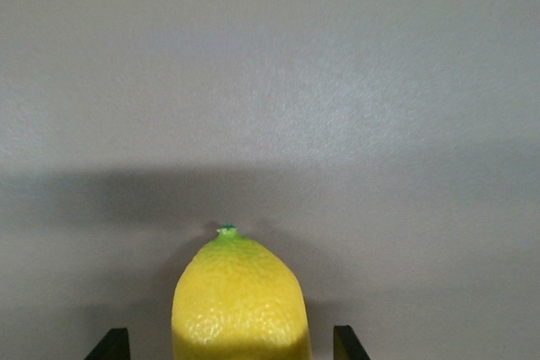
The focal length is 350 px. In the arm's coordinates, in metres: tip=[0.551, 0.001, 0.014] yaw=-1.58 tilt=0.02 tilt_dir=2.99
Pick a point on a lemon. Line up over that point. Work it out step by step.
Lemon: at (241, 342)
Going straight down, the gripper lands at: (232, 331)
Gap right in the image ≈ 0.006 m
Gap up in the image ≈ 0.014 m, ignoring height (the point only appears below the landing spot because of the viewpoint)
Image right, in the arm's axes = (cos(yaw), sin(yaw)) = (cos(-1.58), sin(-1.58)) = (-0.009, -1.000)
Image up, in the arm's axes = (-sin(yaw), cos(yaw)) = (1.000, -0.009)
Move = gap right × image right + gap up × image up = 0.006 × (-0.009, -1.000) + 0.014 × (1.000, -0.009) = (0.014, -0.006) m
Target = tip + move = (0.551, 0.001) + (0.014, -0.006) = (0.565, -0.005) m
Distance to move = √(0.014² + (-0.006)²) = 0.015 m
Lined up to begin with (within 0.02 m)? 0.015 < 0.02, so yes
